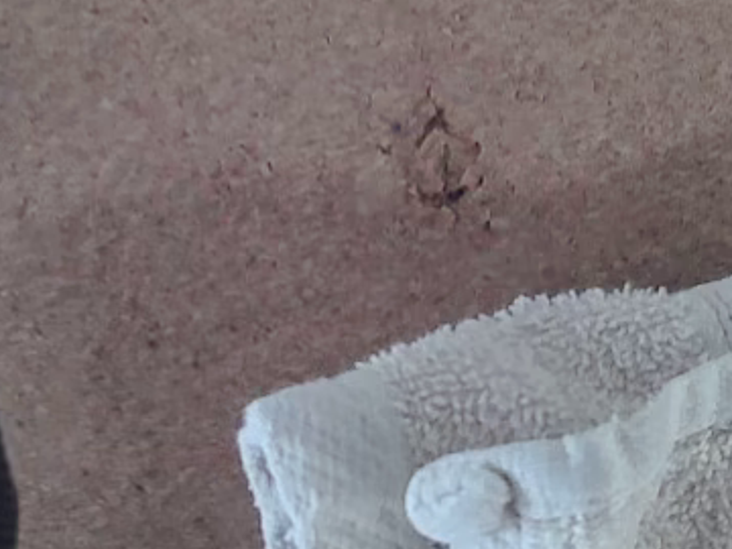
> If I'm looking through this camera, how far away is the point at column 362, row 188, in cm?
16.5 centimetres
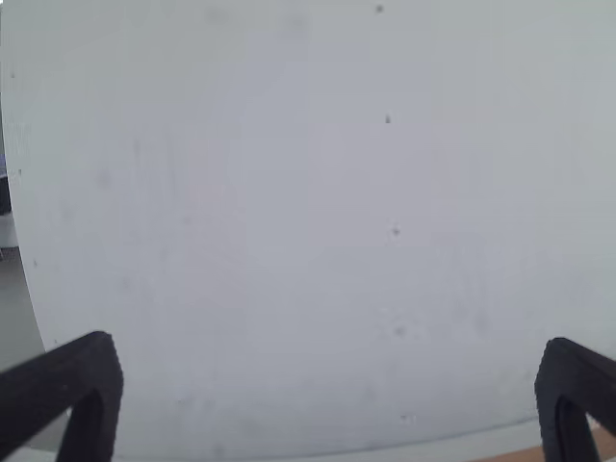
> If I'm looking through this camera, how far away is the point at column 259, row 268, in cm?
74.0 centimetres
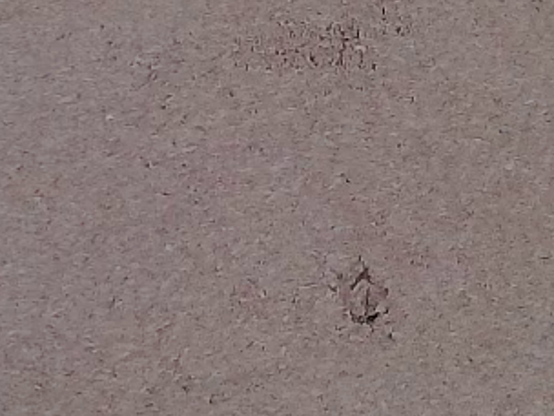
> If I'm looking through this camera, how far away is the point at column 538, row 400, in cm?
24.7 centimetres
